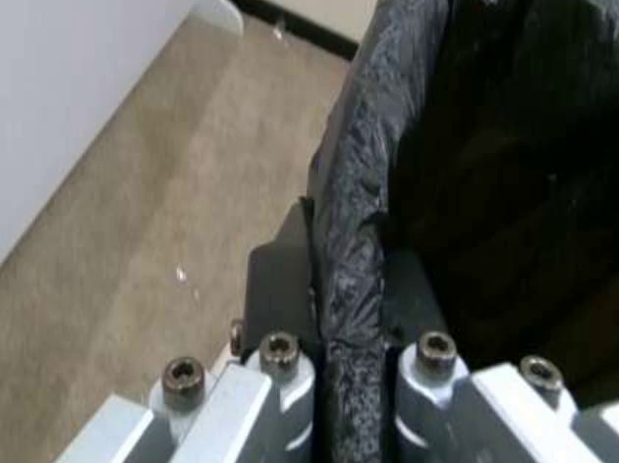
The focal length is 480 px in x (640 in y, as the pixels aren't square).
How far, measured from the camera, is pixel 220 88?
3.381ft

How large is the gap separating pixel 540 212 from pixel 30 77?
1.845 ft

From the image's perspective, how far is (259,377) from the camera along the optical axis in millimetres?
84

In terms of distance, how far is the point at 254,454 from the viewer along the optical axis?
7.7 centimetres

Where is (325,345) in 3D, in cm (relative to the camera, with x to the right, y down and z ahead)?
(0.3, 1.7, 9.5)

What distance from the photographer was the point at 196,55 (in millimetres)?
1083

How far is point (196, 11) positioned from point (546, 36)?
1.174m

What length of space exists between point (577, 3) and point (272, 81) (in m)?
1.029

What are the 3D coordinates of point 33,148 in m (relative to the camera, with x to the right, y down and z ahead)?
(-0.353, -0.080, 0.592)

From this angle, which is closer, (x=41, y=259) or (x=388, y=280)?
(x=388, y=280)

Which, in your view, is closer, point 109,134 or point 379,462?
point 379,462

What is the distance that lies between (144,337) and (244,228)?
9.40 inches

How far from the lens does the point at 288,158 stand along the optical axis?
0.960m

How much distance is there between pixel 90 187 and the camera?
0.727 m

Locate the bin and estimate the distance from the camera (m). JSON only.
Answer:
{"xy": [519, 132], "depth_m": 0.163}

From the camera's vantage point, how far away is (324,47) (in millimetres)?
1325

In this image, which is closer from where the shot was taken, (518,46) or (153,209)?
(518,46)

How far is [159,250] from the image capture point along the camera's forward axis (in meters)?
0.699
